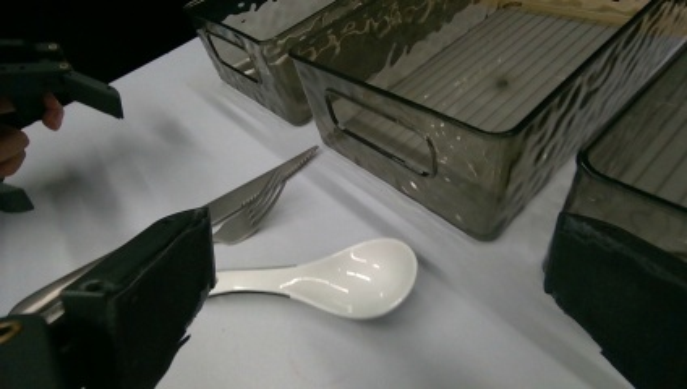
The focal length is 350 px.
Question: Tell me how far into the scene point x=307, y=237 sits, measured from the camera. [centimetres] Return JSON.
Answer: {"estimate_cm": 22}

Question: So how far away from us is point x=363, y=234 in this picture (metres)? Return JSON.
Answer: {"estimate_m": 0.21}

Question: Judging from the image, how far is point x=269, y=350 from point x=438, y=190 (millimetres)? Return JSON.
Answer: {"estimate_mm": 120}

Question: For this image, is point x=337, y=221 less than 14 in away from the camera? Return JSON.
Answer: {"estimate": true}

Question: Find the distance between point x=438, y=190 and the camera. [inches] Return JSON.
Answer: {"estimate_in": 7}

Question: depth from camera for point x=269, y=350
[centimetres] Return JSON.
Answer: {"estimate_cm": 18}

